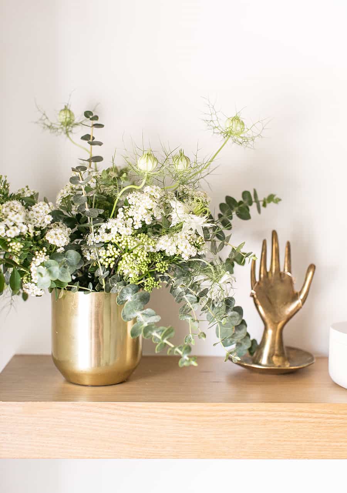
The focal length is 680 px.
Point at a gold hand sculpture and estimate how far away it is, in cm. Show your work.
Location: (276, 304)
Endpoints: (272, 367), (275, 231)
Apparent size = √((275 − 272)² + (367 − 231)²) = 136 px
True size ≈ 21.1 cm
Distance = focal length × true size ÷ apparent size = 680 × 21.1 ÷ 136 = 105.5 cm
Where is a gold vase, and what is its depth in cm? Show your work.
Location: (92, 340)
Endpoints: (53, 292), (120, 381)
Apparent size = √((120 − 53)² + (381 − 292)²) = 111 px
True size ≈ 15.7 cm
Distance = focal length × true size ÷ apparent size = 680 × 15.7 ÷ 111 = 96.2 cm
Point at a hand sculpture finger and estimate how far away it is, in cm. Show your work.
Location: (275, 254)
Endpoints: (274, 273), (275, 231)
Apparent size = √((275 − 274)² + (273 − 231)²) = 42 px
True size ≈ 6.7 cm
Distance = focal length × true size ÷ apparent size = 680 × 6.7 ÷ 42 = 108.5 cm
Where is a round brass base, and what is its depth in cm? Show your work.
Location: (292, 357)
Endpoints: (237, 364), (314, 359)
Apparent size = √((314 − 237)² + (364 − 359)²) = 77 px
True size ≈ 11.9 cm
Distance = focal length × true size ÷ apparent size = 680 × 11.9 ÷ 77 = 105.1 cm
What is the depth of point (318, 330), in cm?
112.6
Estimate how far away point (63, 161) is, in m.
1.094
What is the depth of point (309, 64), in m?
1.097
